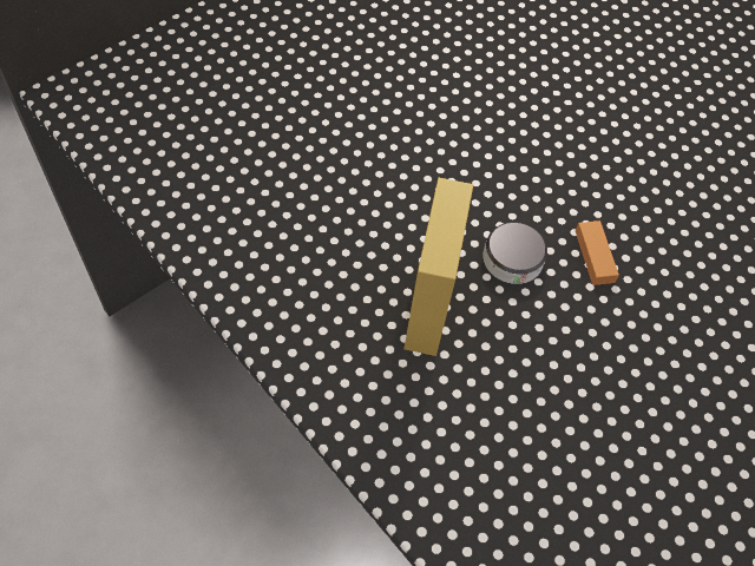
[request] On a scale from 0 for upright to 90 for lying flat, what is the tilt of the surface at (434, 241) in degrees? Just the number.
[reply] 90
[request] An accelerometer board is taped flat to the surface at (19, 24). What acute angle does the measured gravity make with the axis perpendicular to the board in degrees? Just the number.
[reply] 90
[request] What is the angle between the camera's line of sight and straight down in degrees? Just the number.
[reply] 31
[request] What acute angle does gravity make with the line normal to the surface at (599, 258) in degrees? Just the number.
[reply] 0
